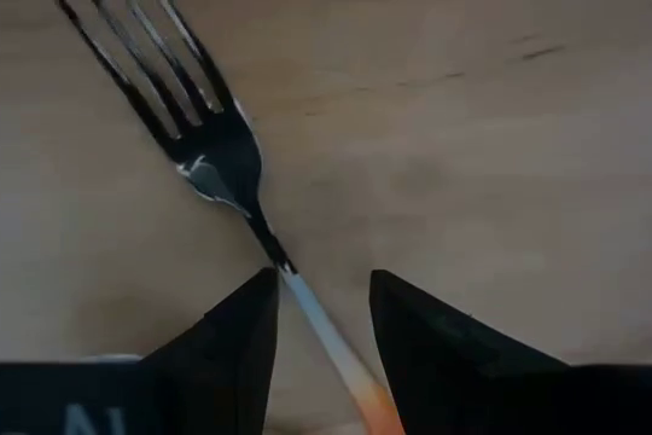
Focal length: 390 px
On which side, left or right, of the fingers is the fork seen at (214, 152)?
Left.
